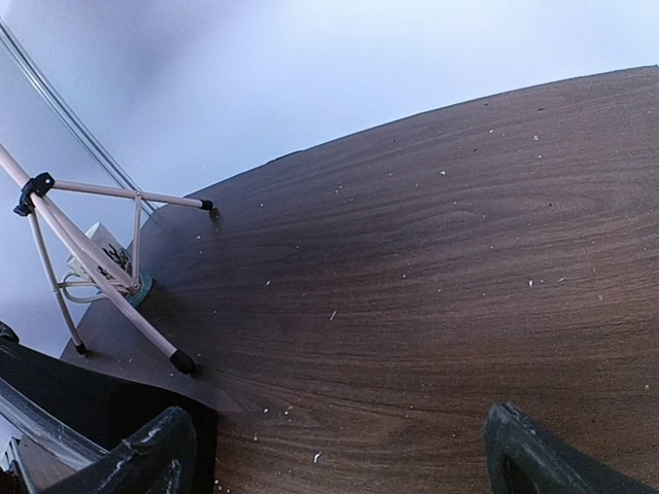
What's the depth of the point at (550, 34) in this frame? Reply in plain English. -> The point at (550, 34) sits 332 mm from the camera.
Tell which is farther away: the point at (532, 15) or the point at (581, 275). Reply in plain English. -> For the point at (532, 15) versus the point at (581, 275), the deeper object is the point at (532, 15).
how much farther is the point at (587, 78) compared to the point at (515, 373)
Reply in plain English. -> From the camera, the point at (587, 78) is more distant than the point at (515, 373) by 151 mm.
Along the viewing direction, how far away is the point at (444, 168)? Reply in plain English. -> Seen from the camera, the point at (444, 168) lies at a depth of 364 mm.
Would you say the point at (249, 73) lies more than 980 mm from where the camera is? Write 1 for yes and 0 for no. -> 0
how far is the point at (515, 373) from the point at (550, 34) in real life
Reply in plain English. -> Straight-line distance, the point at (550, 34) to the point at (515, 373): 411 mm.
